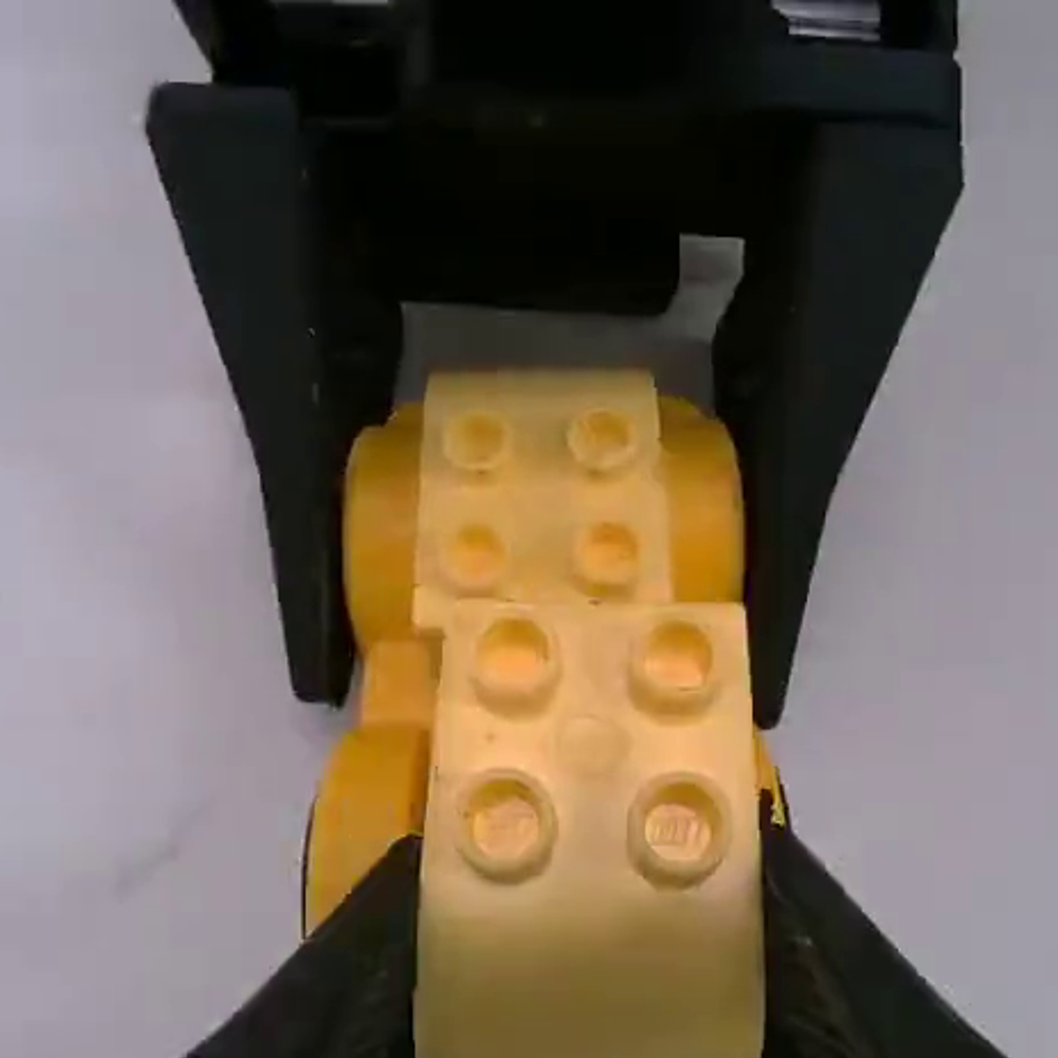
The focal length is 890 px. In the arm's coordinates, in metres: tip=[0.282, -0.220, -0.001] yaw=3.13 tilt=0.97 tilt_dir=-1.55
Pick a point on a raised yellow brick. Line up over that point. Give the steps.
Raised yellow brick: pixel (591, 961)
Where the gripper would land: (594, 879)
Offset right in the picture ≈ 0.000 m
Offset up in the picture ≈ -0.009 m
Picture right, in the arm's axes = (cos(yaw), sin(yaw)) = (cos(3.13), sin(3.13)) = (-1.000, 0.012)
Picture up, in the arm's axes = (-sin(yaw), cos(yaw)) = (-0.012, -1.000)
Move = offset right · picture right + offset up · picture up = 0.000 · (-1.000, 0.012) + (-0.009) · (-0.012, -1.000) = (0.000, 0.009) m
Goal = tip + move = (0.282, -0.220) + (0.000, 0.009) = (0.282, -0.211) m
Distance to move = √(0.000² + 0.009²) = 0.009 m
Lined up to begin with (within 0.02 m)? 0.009 < 0.02, so yes
